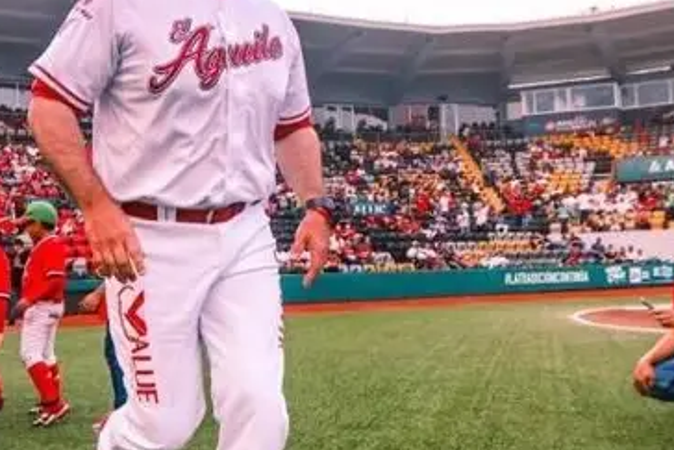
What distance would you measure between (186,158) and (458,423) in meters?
4.18

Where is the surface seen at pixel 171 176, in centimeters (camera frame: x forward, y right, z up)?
(278, -55, 16)

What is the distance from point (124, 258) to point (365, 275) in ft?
77.6

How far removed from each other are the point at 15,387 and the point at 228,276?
7.83 m

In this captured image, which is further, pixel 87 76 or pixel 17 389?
pixel 17 389

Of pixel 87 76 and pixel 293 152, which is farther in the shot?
pixel 293 152

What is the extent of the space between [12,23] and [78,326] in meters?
19.2

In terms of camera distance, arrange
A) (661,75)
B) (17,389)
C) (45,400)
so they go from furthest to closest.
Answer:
1. (661,75)
2. (17,389)
3. (45,400)

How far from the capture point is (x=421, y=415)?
6705 mm

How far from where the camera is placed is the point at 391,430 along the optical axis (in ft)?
20.1

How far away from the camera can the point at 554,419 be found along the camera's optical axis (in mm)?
6502

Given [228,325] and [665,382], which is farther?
[665,382]

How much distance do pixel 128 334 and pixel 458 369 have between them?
23.6ft

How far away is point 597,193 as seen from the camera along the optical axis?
124ft

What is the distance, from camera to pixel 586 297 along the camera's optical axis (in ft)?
87.2

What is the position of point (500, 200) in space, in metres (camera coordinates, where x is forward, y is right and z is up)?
(38.01, 6.97, 1.07)

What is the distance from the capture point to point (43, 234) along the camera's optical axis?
825 cm

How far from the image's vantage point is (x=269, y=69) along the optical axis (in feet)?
9.97

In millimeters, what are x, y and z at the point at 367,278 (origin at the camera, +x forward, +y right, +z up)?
(26124, 866, -1615)

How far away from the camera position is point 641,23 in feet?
132

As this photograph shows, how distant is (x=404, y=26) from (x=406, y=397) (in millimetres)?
32728

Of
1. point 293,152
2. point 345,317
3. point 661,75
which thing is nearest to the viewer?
point 293,152

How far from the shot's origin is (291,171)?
11.2ft
